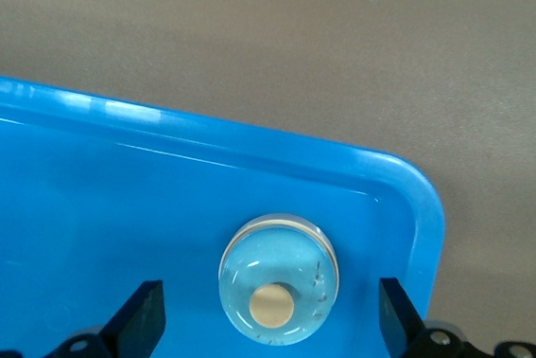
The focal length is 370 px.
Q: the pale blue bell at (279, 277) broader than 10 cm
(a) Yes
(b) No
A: b
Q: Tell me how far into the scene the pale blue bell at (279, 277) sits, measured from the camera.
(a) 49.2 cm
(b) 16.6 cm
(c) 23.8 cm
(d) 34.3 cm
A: b
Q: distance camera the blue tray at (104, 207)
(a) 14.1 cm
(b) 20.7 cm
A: b
